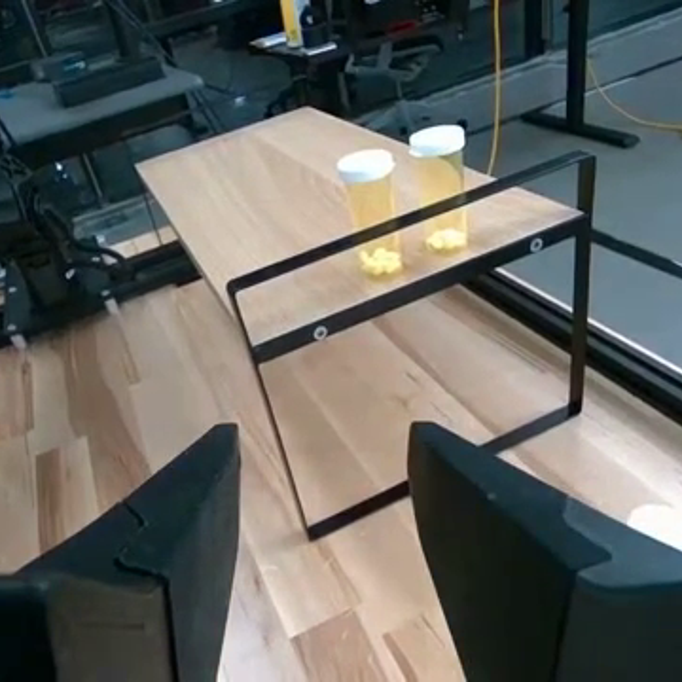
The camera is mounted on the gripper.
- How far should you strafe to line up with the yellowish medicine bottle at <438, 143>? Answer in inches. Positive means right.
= 2.7
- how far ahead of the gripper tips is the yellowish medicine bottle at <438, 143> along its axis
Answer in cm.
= 21.7
